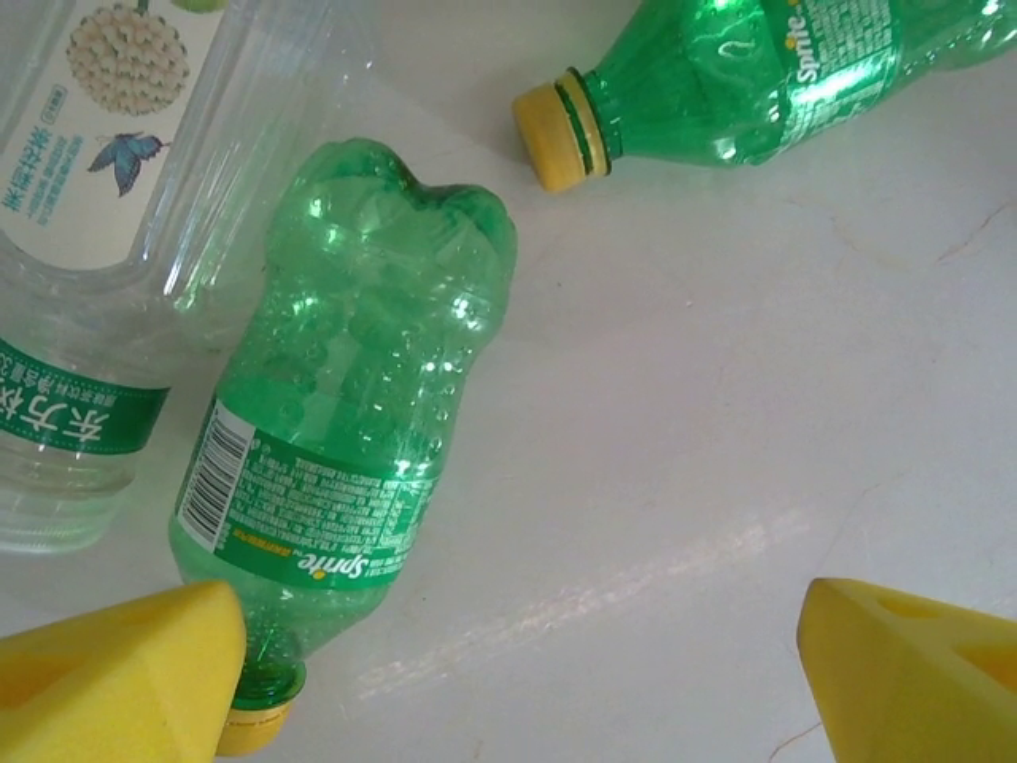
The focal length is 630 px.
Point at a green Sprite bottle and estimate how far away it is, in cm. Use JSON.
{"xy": [342, 414], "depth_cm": 13.7}
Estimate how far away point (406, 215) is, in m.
0.14
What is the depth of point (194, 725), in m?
0.08
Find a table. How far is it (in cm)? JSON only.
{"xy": [715, 398], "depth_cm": 21.3}
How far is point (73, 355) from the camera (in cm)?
14.0
